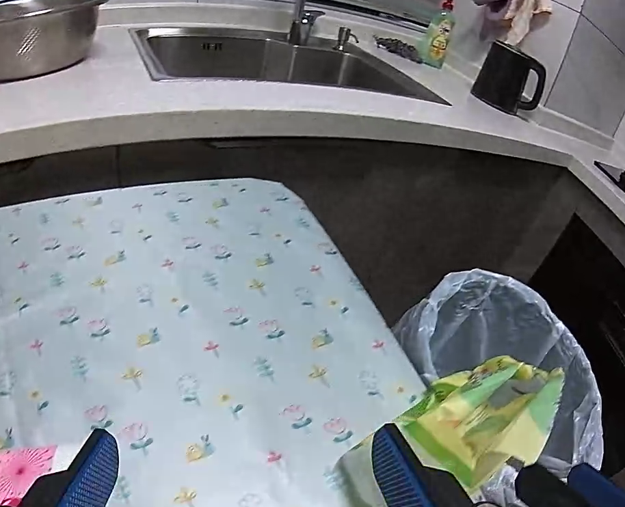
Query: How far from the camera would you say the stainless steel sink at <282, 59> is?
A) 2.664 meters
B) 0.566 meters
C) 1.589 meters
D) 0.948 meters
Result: D)
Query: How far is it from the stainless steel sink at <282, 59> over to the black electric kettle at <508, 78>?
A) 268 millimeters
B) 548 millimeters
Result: B)
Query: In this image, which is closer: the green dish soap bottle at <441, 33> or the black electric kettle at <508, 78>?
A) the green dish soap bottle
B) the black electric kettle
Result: B)
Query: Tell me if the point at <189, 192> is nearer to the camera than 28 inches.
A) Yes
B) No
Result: A)
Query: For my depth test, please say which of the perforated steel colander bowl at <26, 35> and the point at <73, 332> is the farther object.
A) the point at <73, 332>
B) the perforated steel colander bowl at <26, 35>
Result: B)
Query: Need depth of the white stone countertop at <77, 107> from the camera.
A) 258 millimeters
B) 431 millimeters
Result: B)
